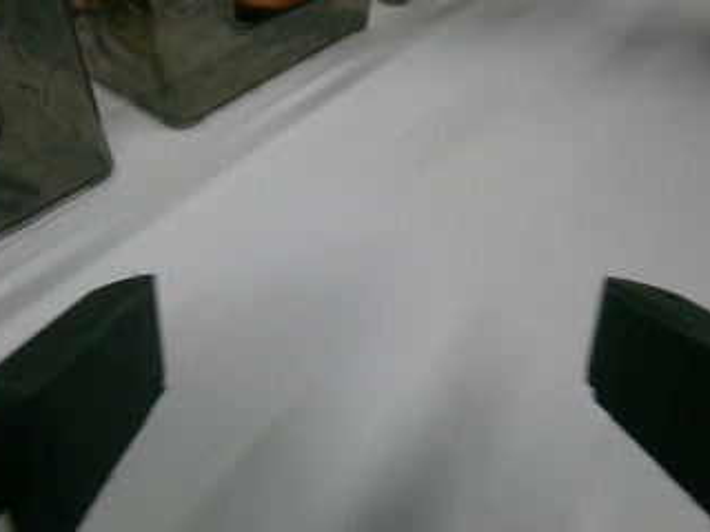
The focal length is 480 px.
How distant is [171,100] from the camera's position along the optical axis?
7.82 inches

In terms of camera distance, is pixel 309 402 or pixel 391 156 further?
pixel 391 156

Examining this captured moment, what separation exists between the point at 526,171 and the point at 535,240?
0.139 feet

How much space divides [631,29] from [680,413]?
339 mm

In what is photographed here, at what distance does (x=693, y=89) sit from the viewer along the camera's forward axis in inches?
11.14

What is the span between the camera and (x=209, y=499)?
11.7cm

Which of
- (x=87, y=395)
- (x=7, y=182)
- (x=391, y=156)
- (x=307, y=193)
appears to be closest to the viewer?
(x=87, y=395)

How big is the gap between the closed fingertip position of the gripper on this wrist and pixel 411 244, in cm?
7.1

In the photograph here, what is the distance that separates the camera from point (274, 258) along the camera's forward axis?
169 millimetres

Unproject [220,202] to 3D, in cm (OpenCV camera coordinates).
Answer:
(-5.2, -2.4, 18.3)

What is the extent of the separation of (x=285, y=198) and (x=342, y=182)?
0.084ft

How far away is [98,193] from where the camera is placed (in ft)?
0.586

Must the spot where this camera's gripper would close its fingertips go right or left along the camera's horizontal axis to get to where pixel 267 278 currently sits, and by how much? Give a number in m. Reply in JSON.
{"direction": "left", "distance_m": 0.034}

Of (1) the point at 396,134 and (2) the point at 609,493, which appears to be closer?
(2) the point at 609,493

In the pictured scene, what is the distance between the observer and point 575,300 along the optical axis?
173 mm

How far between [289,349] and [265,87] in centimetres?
14.5

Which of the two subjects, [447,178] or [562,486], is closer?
[562,486]

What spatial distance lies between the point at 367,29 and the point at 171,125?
0.141 m

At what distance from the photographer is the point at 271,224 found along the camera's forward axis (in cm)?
17.9

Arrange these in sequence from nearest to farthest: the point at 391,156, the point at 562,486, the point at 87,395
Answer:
the point at 87,395, the point at 562,486, the point at 391,156

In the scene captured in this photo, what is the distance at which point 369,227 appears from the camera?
18.4 centimetres

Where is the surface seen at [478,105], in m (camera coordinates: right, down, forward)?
(0.062, -0.082, 0.247)

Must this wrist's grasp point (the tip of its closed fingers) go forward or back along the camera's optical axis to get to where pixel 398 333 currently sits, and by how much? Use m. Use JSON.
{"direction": "forward", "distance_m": 0.042}

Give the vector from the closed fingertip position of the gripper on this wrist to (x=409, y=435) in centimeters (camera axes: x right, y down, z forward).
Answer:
(1.1, 4.0, 2.1)

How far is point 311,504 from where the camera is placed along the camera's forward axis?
0.120 meters

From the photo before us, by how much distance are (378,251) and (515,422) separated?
0.072 meters

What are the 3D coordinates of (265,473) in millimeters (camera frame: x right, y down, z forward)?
(-23, 54, 123)
